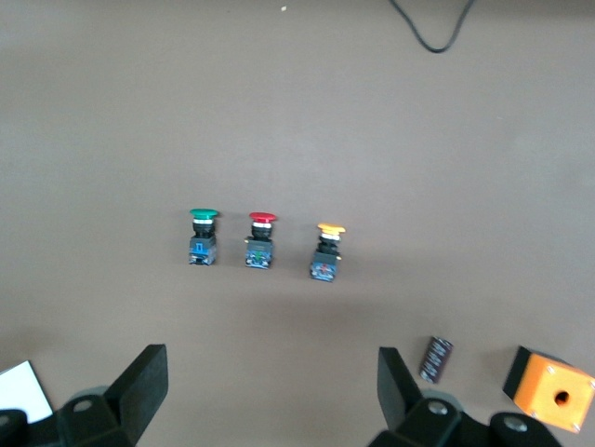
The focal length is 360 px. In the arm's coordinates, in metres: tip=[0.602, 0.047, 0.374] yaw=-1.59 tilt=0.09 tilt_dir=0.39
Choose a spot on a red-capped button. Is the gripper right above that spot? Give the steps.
Red-capped button: at (261, 218)
Where the gripper would land: (299, 256)
Offset right in the image ≈ -0.052 m
Offset up in the image ≈ 0.058 m
Image right, in the arm's axes = (cos(yaw), sin(yaw)) = (cos(-1.59), sin(-1.59)) = (-0.019, -1.000)
Image up, in the arm's axes = (-sin(yaw), cos(yaw)) = (1.000, -0.019)
Move = offset right * image right + offset up * image up = -0.052 * (-0.019, -1.000) + 0.058 * (1.000, -0.019) = (0.059, 0.051) m
New position = tip + move = (0.602, 0.047) + (0.059, 0.051) = (0.661, 0.098) m
Length of the move = sqrt(0.059^2 + 0.051^2) = 0.078 m
Lined up (within 0.02 m)? 0.078 >= 0.02, so no
